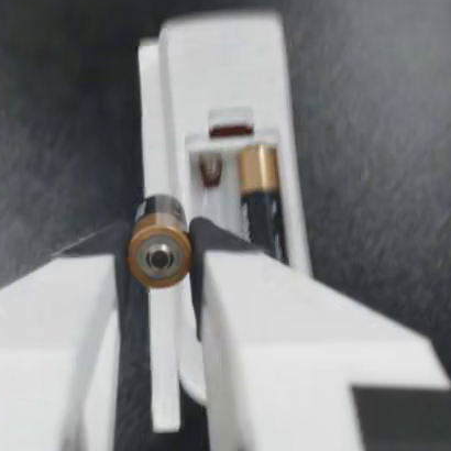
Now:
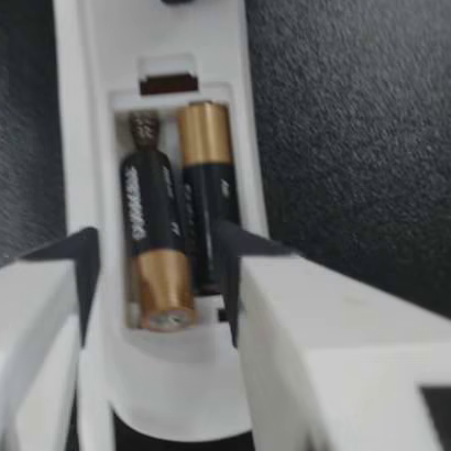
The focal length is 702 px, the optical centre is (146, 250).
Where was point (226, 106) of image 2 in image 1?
[275, 147]
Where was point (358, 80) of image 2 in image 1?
[376, 133]
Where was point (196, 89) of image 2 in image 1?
[252, 134]
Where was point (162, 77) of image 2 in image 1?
[227, 127]
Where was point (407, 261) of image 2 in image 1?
[420, 273]
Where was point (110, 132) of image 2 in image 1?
[185, 168]
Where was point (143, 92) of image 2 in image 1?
[211, 136]
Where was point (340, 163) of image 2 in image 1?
[364, 196]
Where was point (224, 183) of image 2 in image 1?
[274, 204]
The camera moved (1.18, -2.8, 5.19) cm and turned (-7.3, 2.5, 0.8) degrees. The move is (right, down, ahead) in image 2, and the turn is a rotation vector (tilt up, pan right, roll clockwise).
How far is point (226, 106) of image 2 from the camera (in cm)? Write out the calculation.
Match in image 1: (275, 147)
Lens distortion: small
Corrected for the turn = (275, 147) rotated by (7.3, -2.5, -0.8) degrees = (245, 53)
Shift in y = 53 - 106 = -53 px
Pixels from centre = 53 - 250 = -197 px
Depth = (focal length * move down - pixels from centre * move ahead) / shift = (702 * (-2.8) - (-197) * 5.19) / (-53) = (-1965.6 - (-1022.43)) / (-53) = -943.17 / (-53) = 17.8 cm
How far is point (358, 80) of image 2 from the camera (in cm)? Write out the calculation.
Match in image 1: (376, 133)
Lens distortion: small
Corrected for the turn = (376, 133) rotated by (7.3, -2.5, -0.8) degrees = (347, 38)
Shift in y = 38 - 80 = -42 px
Pixels from centre = 38 - 250 = -212 px
Depth = (focal length * move down - pixels from centre * move ahead) / shift = (702 * (-2.8) - (-212) * 5.19) / (-42) = (-1965.6 - (-1100.28)) / (-42) = -865.32 / (-42) = 20.6 cm
